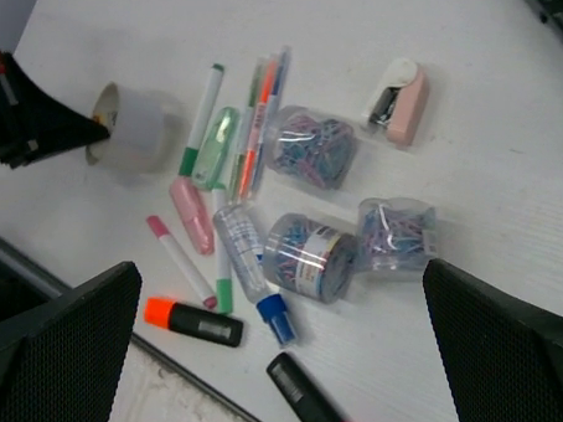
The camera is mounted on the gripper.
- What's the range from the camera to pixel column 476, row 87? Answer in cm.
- 37.3 centimeters
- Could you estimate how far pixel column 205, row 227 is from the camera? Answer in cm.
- 46.5 centimeters
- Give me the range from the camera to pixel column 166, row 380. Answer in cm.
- 45.4 centimeters
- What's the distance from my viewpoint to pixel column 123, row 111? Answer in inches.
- 18.4 inches
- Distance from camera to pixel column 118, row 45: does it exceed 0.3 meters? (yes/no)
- yes
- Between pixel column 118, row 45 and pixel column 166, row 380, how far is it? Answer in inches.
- 15.6 inches
